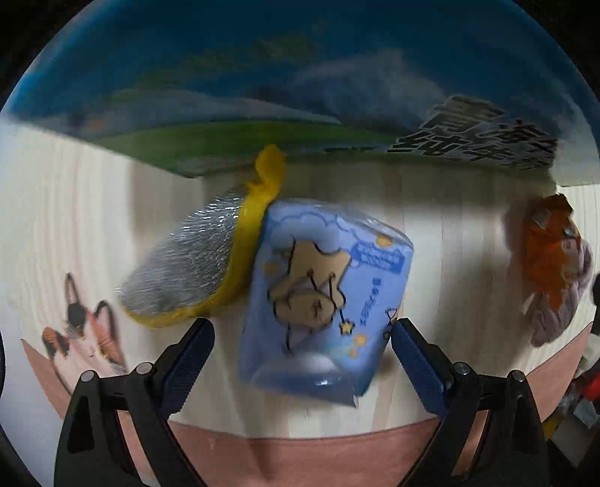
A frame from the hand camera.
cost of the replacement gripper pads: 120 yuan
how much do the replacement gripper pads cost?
120 yuan
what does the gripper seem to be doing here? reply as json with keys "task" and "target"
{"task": "picking up or placing a small packet", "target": "blue plastic-wrapped pack with a cartoon character"}
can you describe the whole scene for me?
a dark two-fingered gripper is open around a small blue plastic-wrapped pack with a cartoon character on it. a silvery grey pad with a yellow edge sits to its left, and a crumpled orange wrapper is off to the right. a big blue and green package with large characters printed on it fills the top of the view.
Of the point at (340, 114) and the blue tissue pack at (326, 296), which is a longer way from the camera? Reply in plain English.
In terms of distance to the camera, between the point at (340, 114) and the blue tissue pack at (326, 296) the larger belongs to the blue tissue pack at (326, 296).
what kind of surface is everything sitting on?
it's a pale wood-grain surface with a pinkish border and a cartoon animal printed on it.
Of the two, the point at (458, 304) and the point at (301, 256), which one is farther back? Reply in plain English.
In terms of distance to the camera, between the point at (458, 304) and the point at (301, 256) the larger belongs to the point at (458, 304).
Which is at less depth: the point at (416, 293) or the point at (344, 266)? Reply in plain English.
Of the point at (416, 293) and the point at (344, 266), nearest the camera position is the point at (344, 266).
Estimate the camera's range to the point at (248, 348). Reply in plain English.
Along the camera's viewing axis, the point at (248, 348) is 10.0 centimetres out.
